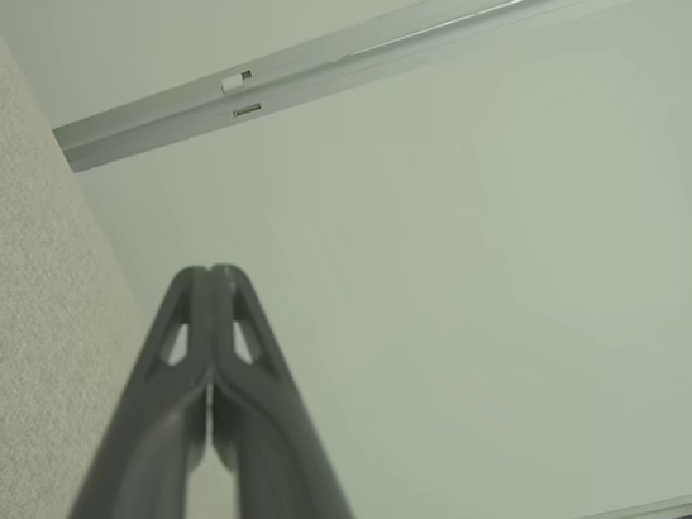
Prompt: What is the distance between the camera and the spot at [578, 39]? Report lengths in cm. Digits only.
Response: 76.6

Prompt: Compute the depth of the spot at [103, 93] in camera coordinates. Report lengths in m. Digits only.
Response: 0.689

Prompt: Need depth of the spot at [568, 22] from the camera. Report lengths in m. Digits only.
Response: 0.752

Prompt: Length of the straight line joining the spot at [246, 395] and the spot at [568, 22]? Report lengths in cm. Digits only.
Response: 77.7

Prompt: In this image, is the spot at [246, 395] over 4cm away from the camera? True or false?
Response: True

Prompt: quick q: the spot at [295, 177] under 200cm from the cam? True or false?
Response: True

